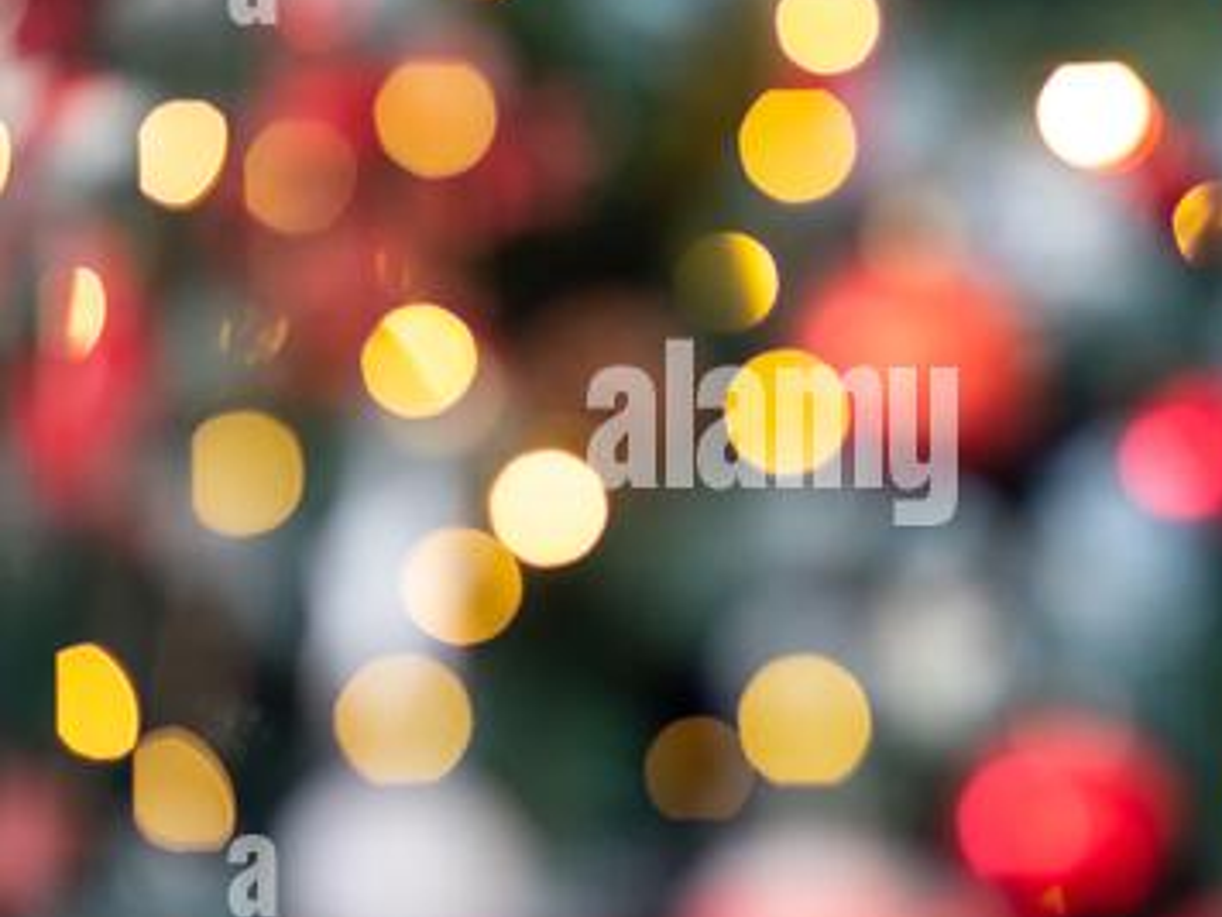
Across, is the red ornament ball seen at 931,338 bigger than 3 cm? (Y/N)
Y
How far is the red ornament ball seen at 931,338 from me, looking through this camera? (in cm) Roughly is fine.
94 cm
